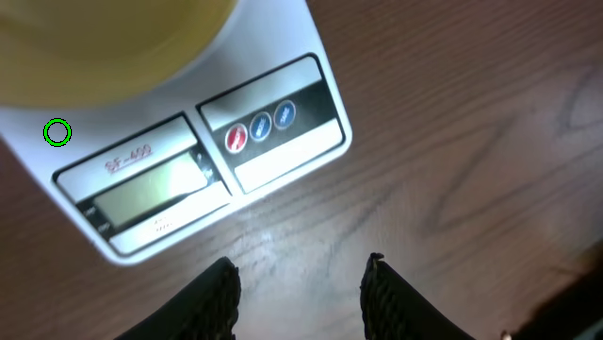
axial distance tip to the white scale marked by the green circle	2.3 inches
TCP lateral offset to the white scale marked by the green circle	4.3 inches left
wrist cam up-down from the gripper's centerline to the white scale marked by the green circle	1.1 inches up
